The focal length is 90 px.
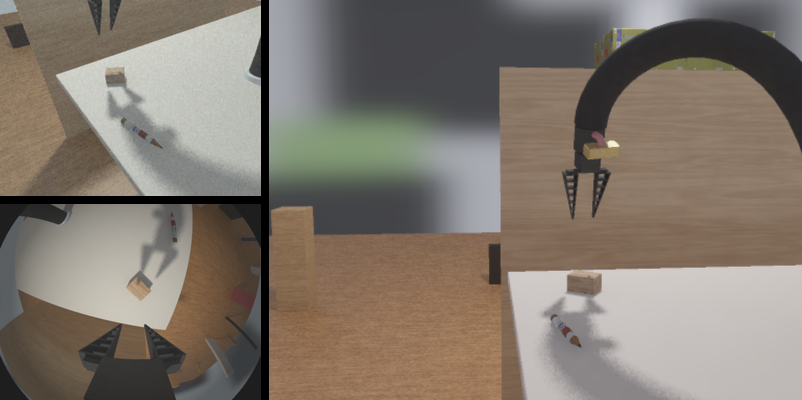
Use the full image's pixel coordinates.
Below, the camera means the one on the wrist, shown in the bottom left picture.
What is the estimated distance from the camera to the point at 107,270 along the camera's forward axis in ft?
0.942

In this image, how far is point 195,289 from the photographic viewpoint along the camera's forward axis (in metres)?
0.963

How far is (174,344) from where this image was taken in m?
1.378

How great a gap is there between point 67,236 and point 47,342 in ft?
2.470

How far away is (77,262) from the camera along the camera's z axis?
0.913 feet

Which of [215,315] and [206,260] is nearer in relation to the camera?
[206,260]

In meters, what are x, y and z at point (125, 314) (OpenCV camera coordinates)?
(-0.022, 0.048, 0.349)

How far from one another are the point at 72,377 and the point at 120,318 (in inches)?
19.09

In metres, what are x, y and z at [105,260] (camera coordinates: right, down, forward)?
(-0.086, -0.145, 0.273)

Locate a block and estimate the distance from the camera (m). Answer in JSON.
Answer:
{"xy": [139, 288], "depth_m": 0.267}

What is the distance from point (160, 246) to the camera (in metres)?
0.241

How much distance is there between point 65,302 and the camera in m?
0.355

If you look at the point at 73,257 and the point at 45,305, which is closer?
the point at 73,257

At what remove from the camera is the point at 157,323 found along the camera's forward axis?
0.356m

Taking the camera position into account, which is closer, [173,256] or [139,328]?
[173,256]

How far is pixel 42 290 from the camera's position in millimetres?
342

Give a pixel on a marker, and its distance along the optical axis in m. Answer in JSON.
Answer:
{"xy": [173, 228], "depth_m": 0.194}

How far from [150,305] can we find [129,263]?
0.171 metres

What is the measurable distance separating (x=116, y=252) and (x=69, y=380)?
2.266 ft
